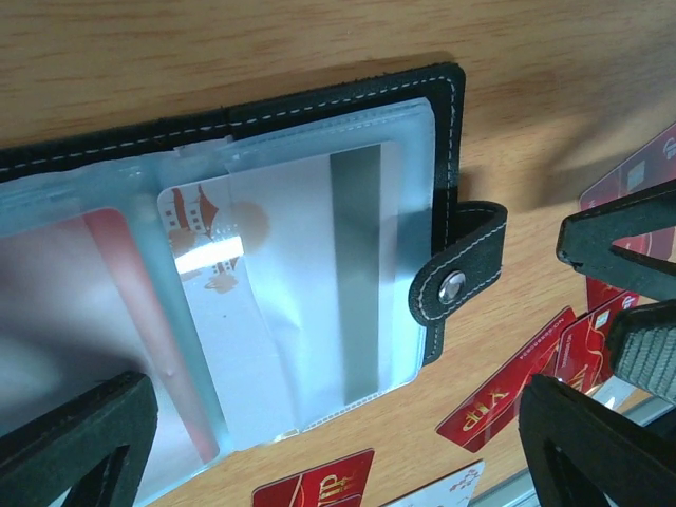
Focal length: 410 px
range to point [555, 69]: 11.4 centimeters.
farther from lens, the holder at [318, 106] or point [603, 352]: Point [603, 352].
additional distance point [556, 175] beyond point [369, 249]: 3.3 centimeters.
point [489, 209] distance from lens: 11.6 centimeters.
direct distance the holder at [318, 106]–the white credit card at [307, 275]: 3.9 centimeters.
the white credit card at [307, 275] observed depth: 10.0 centimeters.
